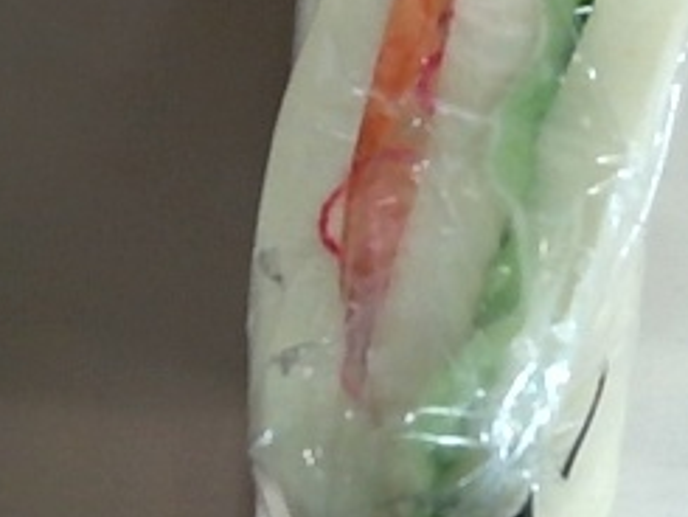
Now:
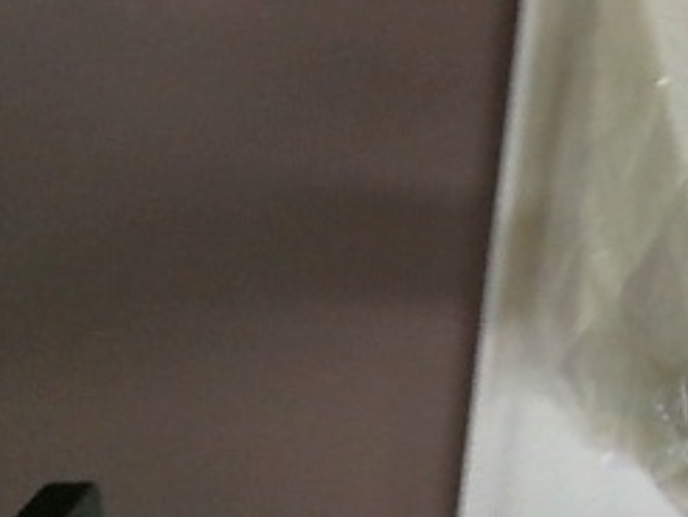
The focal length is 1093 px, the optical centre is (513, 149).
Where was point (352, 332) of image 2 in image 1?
[114, 330]
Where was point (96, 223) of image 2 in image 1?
out of view
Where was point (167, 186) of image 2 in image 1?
out of view
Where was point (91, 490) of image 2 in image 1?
on the gripper
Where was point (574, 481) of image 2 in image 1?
hidden
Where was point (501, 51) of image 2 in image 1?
out of view
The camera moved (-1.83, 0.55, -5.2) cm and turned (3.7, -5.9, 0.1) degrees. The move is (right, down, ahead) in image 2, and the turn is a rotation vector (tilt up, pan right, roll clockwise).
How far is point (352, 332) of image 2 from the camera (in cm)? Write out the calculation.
Match in image 1: (114, 330)
Lens distortion: small
With the camera's turn undone = (114, 330) rotated by (-3.7, 5.9, -0.1) degrees = (234, 397)
Disparity in x = 234 - 352 = -118 px
Pixels from centre = 234 - 513 = -279 px
Depth = (focal length * move right - pixels from centre * move ahead) / disparity = (1093 * (-1.83) - (-279) * (-5.2)) / (-118) = (-2000.19 - 1450.8) / (-118) = -3450.99 / (-118) = 29.2 cm
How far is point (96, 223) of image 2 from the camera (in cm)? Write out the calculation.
Match in image 1: out of view, so can't triangulate
Estimated depth ≈ 28.3 cm
